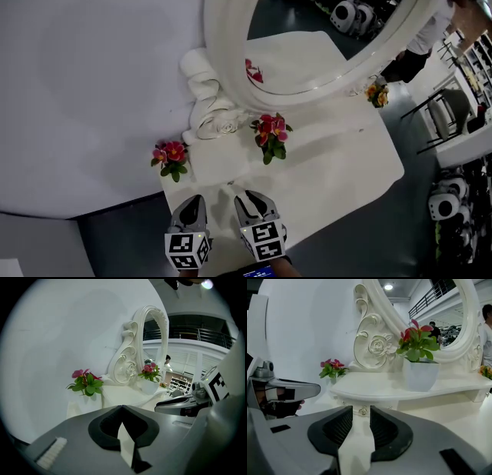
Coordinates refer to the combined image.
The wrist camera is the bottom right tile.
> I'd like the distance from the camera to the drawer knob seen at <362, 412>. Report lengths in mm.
193 millimetres.
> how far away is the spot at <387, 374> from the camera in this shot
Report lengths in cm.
25.1 centimetres.
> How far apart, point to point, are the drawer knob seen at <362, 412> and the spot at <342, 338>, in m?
0.275 metres.
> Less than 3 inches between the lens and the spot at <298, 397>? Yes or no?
No.
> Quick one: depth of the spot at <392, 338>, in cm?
21.1 centimetres.
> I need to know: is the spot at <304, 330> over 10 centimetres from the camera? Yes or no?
Yes.
